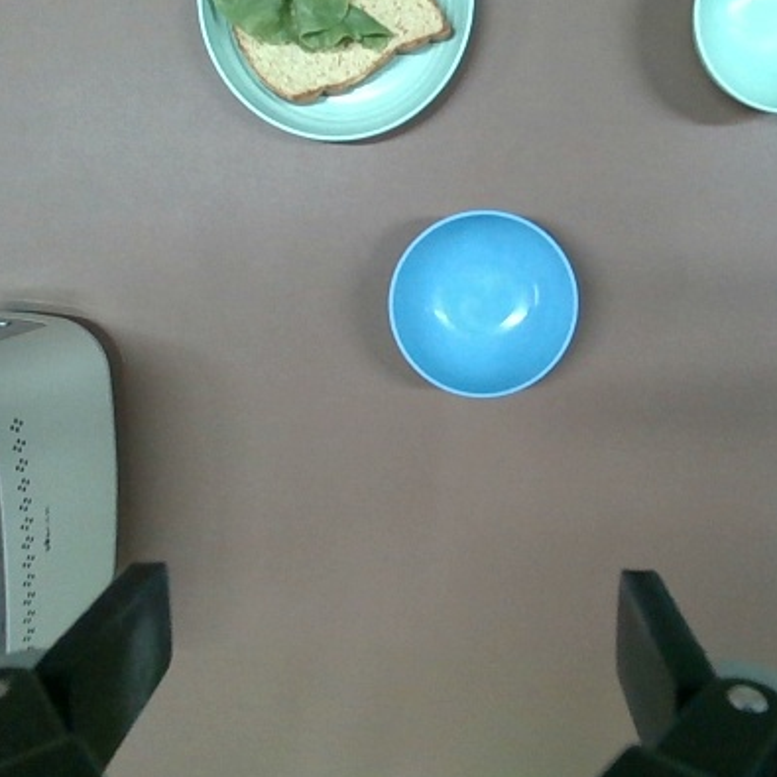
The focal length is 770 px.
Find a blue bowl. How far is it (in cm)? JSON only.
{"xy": [482, 294], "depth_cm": 59.1}
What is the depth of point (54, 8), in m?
0.575
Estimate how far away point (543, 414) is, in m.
0.614
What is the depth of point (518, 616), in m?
0.641
